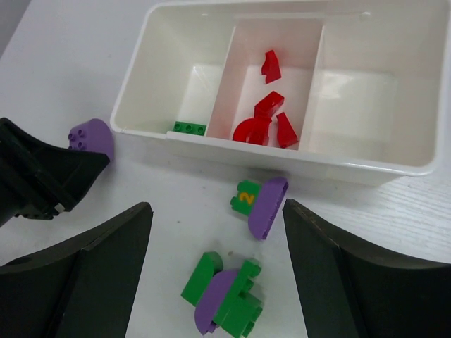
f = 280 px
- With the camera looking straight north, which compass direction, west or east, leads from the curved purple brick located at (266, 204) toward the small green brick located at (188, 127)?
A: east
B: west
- B: west
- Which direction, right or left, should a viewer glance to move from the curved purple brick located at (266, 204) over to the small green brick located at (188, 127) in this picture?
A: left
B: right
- A: left
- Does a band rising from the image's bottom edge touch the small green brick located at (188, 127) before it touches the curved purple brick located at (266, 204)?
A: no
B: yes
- A: no
